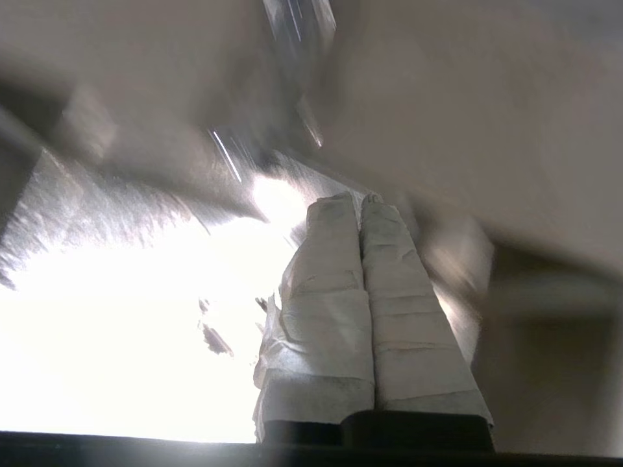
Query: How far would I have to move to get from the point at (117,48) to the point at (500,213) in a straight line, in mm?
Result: about 265 millimetres
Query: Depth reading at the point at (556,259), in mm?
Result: about 274 millimetres
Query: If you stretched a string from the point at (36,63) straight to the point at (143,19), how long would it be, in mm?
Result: about 73 millimetres
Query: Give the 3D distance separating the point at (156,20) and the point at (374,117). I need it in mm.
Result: about 151 millimetres
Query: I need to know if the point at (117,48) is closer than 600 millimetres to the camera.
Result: yes
